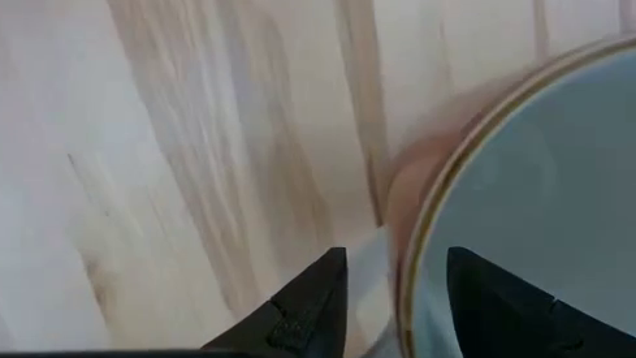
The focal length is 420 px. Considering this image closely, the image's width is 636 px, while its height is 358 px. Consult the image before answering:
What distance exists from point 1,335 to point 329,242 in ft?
0.494

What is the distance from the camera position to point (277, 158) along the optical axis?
18.9cm

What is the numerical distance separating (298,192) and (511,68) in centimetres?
11.2

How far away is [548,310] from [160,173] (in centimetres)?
16.2

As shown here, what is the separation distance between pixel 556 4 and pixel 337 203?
0.134 meters

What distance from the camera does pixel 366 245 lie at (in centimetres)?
19.5

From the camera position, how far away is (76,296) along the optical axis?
0.195 metres

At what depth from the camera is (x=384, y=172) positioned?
0.190m

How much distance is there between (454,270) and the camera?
94 mm

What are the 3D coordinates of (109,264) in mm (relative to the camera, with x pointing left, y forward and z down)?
(91, 193, 38)

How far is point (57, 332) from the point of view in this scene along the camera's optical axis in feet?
0.647

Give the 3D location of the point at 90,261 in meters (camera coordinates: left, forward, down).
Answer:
(0.099, 0.192, 0.036)

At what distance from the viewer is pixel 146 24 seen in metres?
0.178

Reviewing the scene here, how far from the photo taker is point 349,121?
0.615 feet

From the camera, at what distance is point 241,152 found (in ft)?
0.616

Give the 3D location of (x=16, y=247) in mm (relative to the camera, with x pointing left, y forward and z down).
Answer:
(128, 191, 30)

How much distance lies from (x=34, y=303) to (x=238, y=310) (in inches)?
3.47

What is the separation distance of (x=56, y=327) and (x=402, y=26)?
0.668ft
